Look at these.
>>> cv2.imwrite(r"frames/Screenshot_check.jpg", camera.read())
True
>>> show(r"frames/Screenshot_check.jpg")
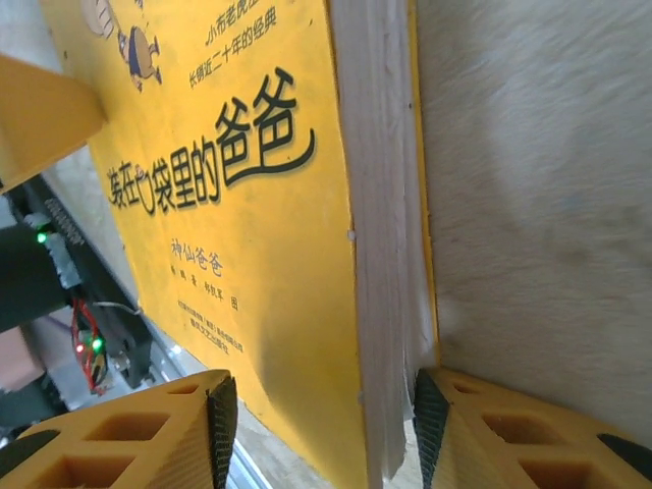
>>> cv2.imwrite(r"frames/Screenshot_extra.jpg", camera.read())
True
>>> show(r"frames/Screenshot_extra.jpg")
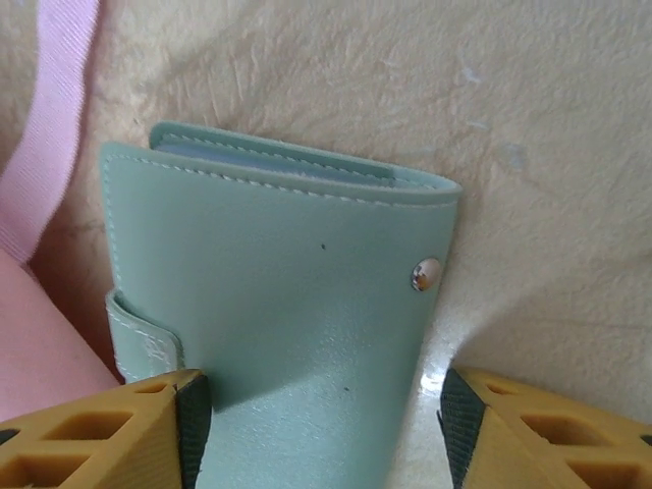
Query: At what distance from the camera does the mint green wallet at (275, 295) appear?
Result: ~0.084 metres
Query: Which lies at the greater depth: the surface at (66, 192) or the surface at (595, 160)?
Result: the surface at (66, 192)
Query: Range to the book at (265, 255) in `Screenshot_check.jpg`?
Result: ~0.088 metres
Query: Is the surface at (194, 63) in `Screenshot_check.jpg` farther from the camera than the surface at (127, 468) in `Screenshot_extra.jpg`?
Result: yes
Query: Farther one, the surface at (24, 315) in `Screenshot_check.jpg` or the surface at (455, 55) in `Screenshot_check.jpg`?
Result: the surface at (24, 315) in `Screenshot_check.jpg`
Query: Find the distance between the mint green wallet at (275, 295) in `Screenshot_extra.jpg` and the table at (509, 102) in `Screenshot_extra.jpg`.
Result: ~0.057 metres
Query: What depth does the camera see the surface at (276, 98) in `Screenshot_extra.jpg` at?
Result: ~0.090 metres
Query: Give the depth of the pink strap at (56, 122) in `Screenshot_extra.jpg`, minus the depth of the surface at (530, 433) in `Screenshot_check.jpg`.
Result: 0.061 metres
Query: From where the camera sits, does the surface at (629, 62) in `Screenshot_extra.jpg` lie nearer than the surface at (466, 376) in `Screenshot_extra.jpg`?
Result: yes
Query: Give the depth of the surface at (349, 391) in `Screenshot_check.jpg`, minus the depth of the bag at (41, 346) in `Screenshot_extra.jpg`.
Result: -0.047 metres
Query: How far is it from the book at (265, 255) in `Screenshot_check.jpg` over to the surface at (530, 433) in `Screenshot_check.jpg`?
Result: ~0.061 metres
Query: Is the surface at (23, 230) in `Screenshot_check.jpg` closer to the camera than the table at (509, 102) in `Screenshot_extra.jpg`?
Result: no
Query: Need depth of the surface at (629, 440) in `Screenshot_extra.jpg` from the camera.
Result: ~0.061 metres
